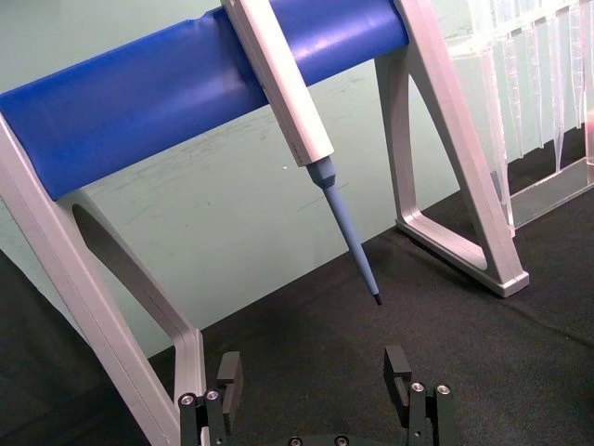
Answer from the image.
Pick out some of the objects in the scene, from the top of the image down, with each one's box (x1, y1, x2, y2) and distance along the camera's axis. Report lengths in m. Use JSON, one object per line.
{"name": "white pipette", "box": [543, 0, 564, 172], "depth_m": 0.385}
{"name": "white pipette", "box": [222, 0, 381, 305], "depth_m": 0.210}
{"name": "white pipette", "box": [569, 3, 587, 128], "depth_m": 0.383}

